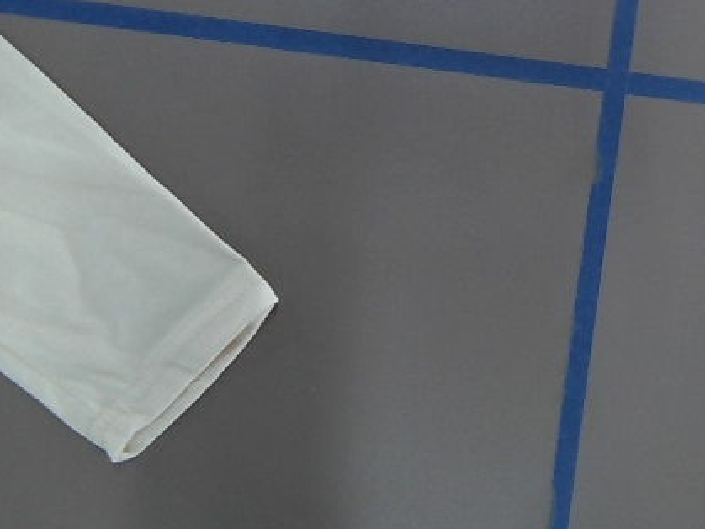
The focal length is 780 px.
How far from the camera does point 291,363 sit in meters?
0.35

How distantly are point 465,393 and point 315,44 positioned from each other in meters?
0.17

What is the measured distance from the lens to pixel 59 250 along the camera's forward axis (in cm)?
34.7

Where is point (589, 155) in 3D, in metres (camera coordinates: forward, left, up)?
(0.335, -0.105, 0.048)

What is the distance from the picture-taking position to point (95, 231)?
346 millimetres

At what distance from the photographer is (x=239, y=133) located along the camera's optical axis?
0.35 metres

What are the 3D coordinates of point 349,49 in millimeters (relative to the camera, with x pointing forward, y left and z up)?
(341, 1, 94)

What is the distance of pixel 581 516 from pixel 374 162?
0.596 feet

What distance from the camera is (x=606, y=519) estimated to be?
1.114 ft

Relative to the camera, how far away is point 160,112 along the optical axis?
1.146ft

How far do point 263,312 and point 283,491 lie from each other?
0.264 ft

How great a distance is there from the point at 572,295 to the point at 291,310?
0.408 ft

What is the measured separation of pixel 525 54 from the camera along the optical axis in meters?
0.34

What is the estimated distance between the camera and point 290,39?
1.125 feet

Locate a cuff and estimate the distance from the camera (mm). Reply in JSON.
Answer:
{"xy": [169, 371], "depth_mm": 341}
